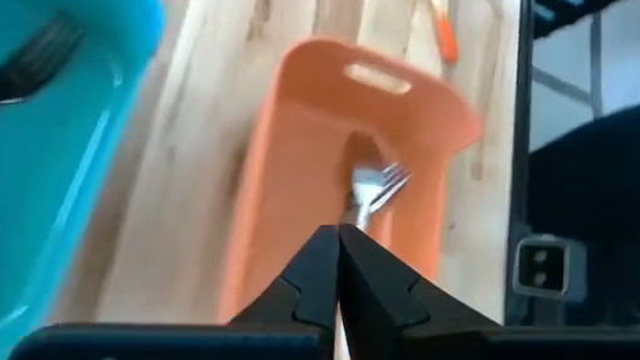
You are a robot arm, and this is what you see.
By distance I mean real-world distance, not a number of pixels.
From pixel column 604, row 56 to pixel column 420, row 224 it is 228.3 centimeters.
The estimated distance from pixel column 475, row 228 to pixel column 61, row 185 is 31.3 centimeters.
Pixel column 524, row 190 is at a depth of 38.8 centimeters.
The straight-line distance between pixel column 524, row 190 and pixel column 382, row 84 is 19.8 centimeters.
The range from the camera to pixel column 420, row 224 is 28.8 centimeters.
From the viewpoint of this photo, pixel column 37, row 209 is 21.7 centimeters away.
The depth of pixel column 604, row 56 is 203.4 centimeters.
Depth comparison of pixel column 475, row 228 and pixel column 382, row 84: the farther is pixel column 475, row 228.
